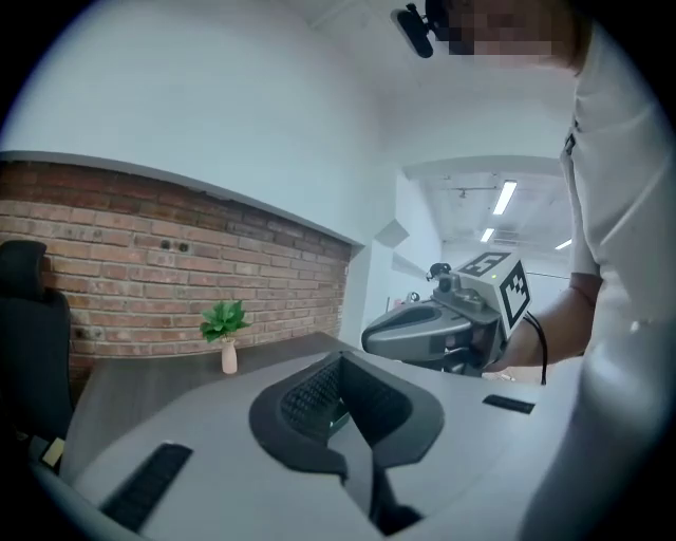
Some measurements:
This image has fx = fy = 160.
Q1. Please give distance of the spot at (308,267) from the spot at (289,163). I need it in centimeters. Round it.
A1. Just about 60 cm.

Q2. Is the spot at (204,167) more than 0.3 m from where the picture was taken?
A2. yep

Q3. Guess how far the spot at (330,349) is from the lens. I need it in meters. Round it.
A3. That's 0.85 m.

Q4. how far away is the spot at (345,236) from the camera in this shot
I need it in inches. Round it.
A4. 40 in, roughly.

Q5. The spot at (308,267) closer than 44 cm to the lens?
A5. nope

